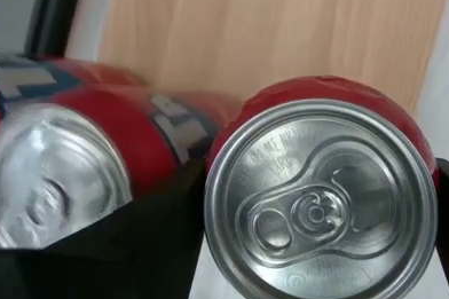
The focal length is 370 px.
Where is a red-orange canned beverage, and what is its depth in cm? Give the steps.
Pixel: (321, 198)
Opposite edges: (206, 195), (435, 195)
Size in the image = 435 − 206 = 229 px
Real size ≈ 5.2 cm
Depth = focal length × real size / size in the image = 370 × 5.2 / 229 = 8.4 cm
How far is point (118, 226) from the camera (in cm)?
6.6
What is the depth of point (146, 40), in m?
0.228
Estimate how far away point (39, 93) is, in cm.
14.0
